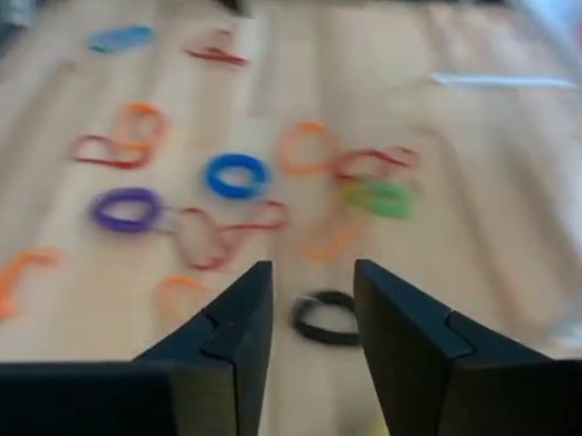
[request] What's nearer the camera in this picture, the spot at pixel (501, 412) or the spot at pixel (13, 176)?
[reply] The spot at pixel (501, 412).
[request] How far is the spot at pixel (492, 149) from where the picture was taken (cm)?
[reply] 38.6 cm.
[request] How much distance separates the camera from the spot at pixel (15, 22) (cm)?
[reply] 48.7 cm.
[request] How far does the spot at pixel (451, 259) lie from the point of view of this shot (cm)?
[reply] 30.7 cm.
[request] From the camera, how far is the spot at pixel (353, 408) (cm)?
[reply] 23.8 cm.
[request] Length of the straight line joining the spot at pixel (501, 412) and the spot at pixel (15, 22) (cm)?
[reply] 63.8 cm.
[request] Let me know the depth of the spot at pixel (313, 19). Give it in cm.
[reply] 52.7 cm.
